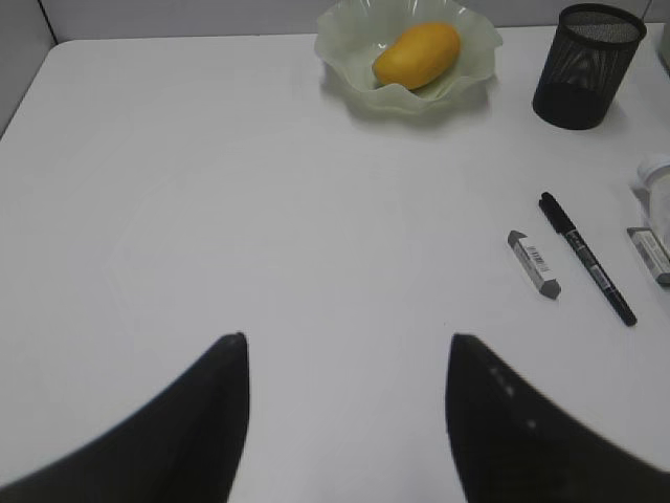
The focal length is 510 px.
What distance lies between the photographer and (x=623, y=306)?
402mm

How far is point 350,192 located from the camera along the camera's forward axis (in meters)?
0.489

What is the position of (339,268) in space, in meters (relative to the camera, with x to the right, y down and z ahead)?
(0.004, 0.030, 0.429)

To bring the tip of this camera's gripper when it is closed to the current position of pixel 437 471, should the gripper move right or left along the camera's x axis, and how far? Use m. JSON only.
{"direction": "right", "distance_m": 0.062}

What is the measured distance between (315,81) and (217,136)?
144 millimetres

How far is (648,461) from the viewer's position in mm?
333

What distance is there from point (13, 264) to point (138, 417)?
41.7 cm

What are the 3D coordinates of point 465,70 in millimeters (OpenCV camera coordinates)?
(149, -185, 592)

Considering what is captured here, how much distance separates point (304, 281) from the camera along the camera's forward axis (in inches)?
16.57

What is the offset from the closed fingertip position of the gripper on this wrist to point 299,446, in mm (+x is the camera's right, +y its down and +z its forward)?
(-26, 103, 216)

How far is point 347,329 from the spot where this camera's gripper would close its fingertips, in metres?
0.275

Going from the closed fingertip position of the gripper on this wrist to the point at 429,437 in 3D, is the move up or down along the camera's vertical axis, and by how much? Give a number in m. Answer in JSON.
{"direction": "down", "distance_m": 0.099}

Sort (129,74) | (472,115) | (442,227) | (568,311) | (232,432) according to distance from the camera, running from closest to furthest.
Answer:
(232,432) < (568,311) < (442,227) < (472,115) < (129,74)

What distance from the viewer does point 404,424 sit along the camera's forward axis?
13.60 inches

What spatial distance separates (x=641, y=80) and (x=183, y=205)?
1.789ft

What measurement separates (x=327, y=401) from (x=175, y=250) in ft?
0.608

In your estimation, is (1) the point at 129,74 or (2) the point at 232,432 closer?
(2) the point at 232,432

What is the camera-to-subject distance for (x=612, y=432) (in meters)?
0.345

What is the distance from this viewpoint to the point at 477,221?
46.6 centimetres

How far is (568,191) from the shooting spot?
49.3cm

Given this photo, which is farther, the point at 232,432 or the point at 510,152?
the point at 510,152

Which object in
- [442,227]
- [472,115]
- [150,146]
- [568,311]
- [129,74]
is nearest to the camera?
[568,311]

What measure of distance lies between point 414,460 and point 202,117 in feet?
1.325

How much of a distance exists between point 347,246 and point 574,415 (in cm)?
21.0

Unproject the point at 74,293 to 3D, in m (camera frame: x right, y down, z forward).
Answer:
(-0.206, 0.048, 0.410)

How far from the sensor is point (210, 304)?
40.5 cm

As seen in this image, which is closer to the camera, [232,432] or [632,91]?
[232,432]
